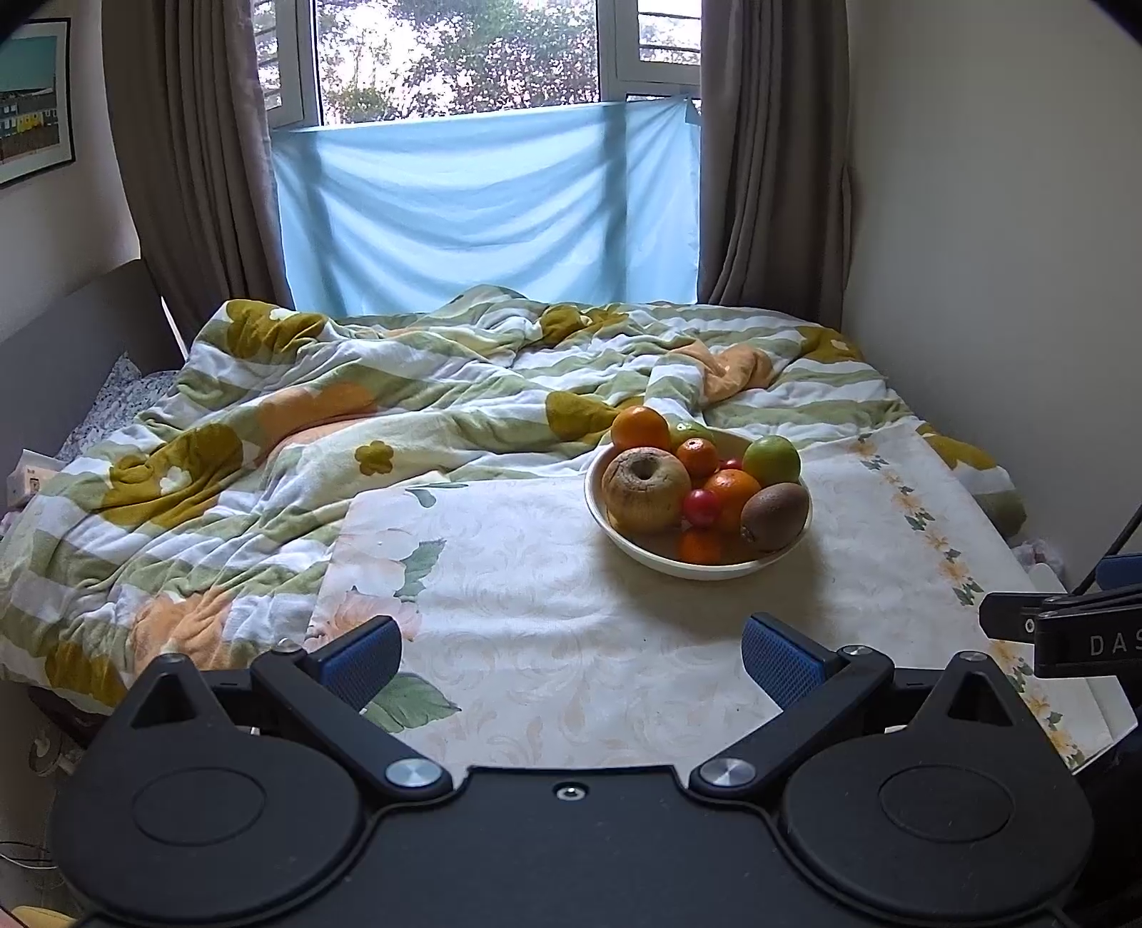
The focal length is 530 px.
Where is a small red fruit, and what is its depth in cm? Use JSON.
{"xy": [701, 507], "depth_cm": 39.2}
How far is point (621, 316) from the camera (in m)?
1.222
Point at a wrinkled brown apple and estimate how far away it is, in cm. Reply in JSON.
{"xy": [644, 489], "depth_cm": 40.2}
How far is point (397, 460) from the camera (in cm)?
81.6
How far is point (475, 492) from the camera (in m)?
0.499
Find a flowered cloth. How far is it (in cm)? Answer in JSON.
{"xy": [543, 607], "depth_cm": 39.0}
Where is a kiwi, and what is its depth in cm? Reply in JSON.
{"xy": [775, 516], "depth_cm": 36.8}
